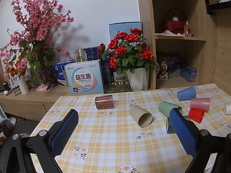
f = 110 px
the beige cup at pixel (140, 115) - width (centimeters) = 6.6
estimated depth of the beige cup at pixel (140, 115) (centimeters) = 41.8
